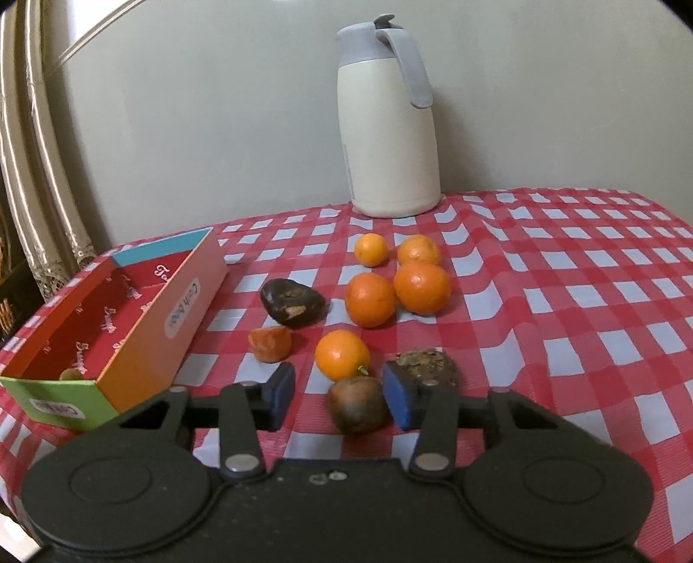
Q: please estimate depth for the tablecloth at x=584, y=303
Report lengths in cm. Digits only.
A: 20.3
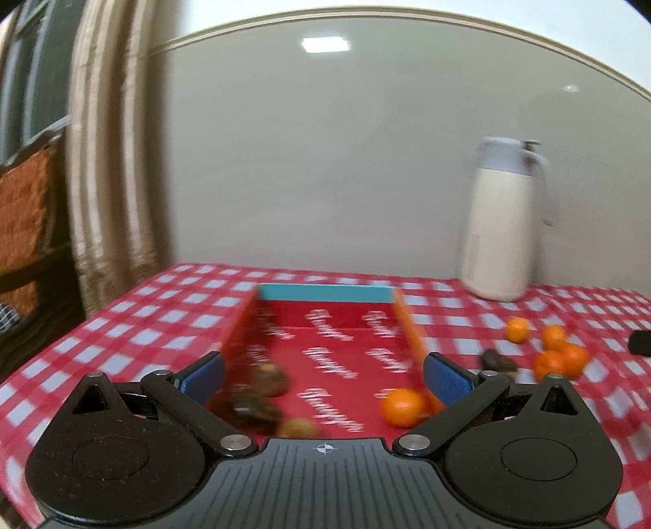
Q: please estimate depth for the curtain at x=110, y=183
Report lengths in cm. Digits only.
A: 51.6
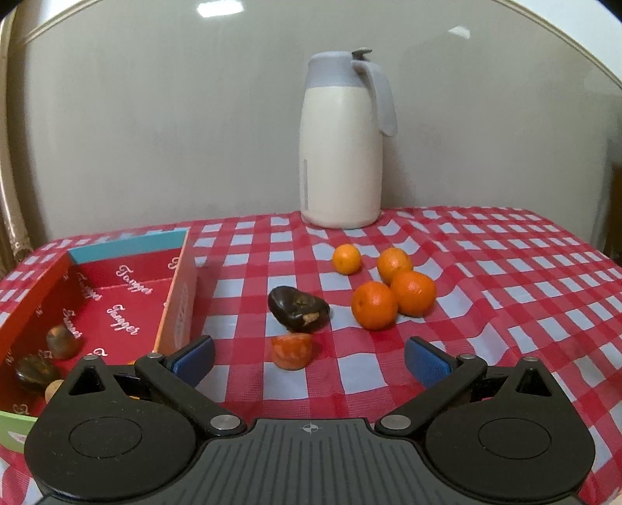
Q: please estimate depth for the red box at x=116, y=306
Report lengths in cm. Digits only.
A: 25.9
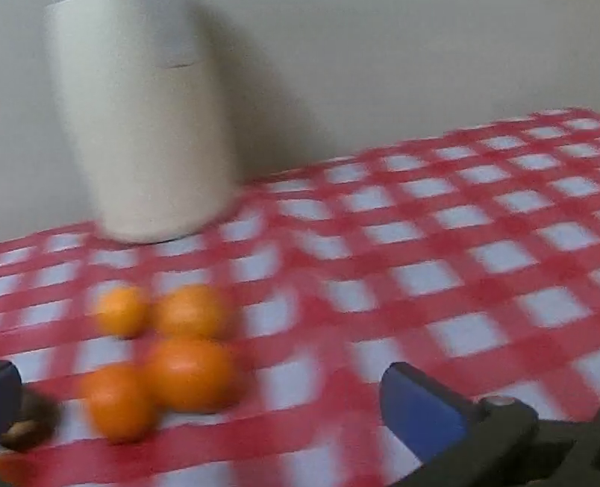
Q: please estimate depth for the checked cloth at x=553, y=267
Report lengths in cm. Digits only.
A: 32.8
